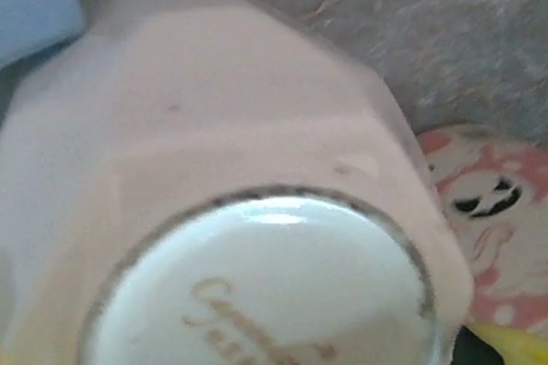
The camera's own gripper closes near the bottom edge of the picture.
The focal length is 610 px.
Prompt: How far off is the cream faceted mug near x=243, y=225 from the fingertips in each gripper direction in millimeters?
Response: right by 2, then up by 33, then back by 12

